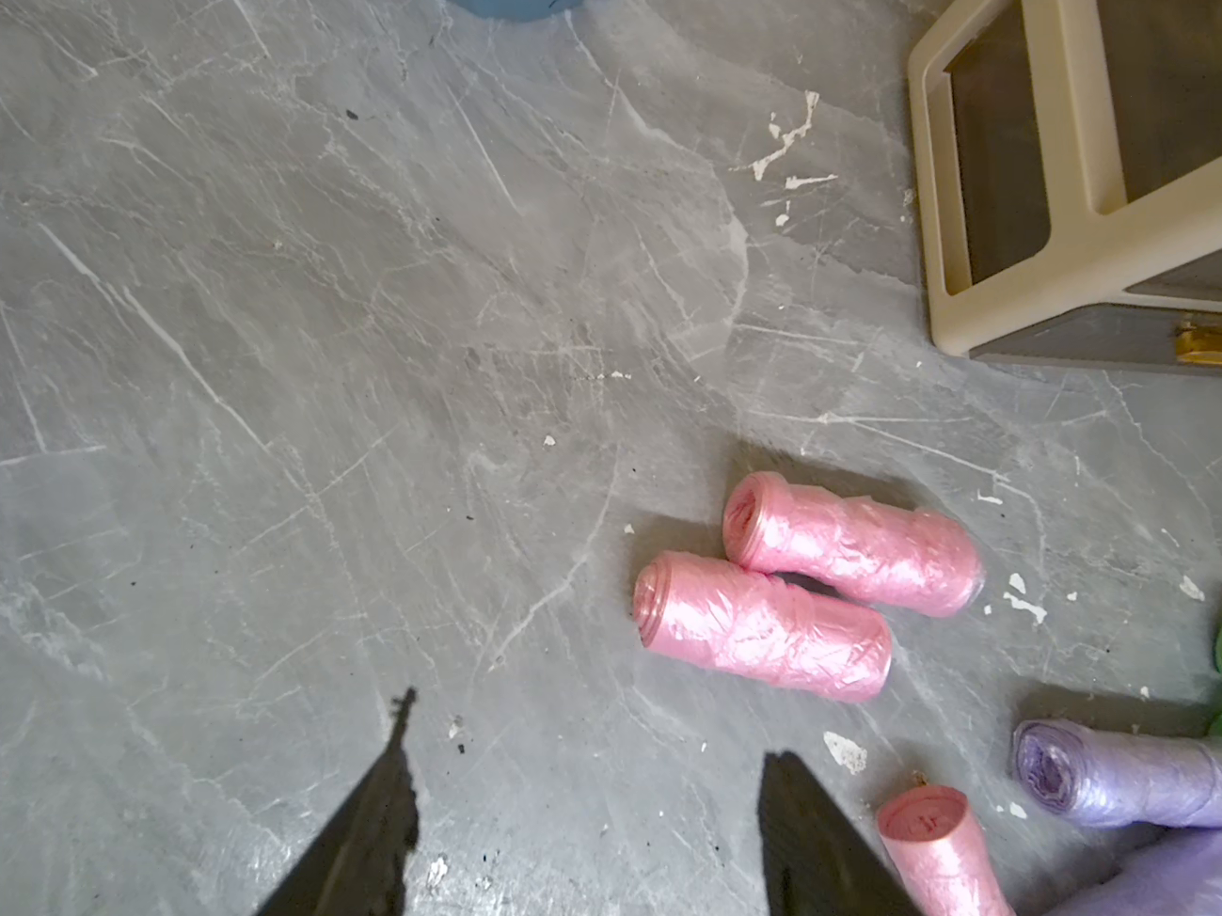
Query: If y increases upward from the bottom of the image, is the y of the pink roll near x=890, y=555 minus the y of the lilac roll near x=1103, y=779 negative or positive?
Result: positive
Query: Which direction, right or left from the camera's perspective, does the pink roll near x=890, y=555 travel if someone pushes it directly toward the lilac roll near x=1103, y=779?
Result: right
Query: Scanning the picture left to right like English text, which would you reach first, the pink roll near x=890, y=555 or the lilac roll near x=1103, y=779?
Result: the pink roll
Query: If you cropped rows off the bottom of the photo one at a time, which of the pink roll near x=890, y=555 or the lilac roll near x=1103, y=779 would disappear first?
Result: the lilac roll
